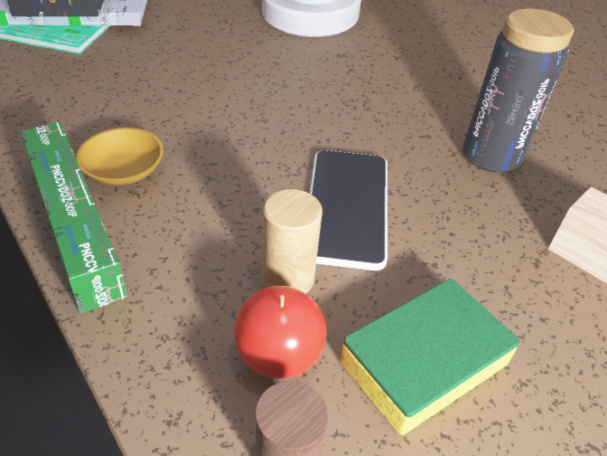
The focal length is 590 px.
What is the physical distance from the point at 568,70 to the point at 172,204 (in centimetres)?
55.1

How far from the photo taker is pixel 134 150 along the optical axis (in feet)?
2.00

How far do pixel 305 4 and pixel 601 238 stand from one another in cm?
49.5

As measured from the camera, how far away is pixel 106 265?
0.45m

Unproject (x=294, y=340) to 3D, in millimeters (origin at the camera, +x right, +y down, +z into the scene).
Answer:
(-6, 76, 399)

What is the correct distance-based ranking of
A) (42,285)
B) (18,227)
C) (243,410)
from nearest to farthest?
(243,410)
(42,285)
(18,227)

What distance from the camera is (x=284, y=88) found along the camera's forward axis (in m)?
0.72

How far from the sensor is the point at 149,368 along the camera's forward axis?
43.6 cm

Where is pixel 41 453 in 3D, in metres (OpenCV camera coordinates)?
(-0.483, 0.415, 1.056)

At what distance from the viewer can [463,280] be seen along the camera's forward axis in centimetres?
51.8

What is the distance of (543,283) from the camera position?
1.712 feet

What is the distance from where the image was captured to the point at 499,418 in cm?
42.9

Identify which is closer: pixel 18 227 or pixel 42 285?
pixel 42 285

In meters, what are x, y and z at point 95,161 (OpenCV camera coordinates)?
(-0.213, -0.068, 0.590)

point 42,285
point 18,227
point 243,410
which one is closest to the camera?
point 243,410

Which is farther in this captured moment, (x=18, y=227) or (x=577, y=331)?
(x=18, y=227)

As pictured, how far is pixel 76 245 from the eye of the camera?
0.46m

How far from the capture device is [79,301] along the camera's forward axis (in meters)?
0.46

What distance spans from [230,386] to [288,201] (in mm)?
145

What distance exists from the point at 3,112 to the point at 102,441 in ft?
2.25

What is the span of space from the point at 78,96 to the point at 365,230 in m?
0.39

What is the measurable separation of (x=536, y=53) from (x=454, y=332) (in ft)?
0.86
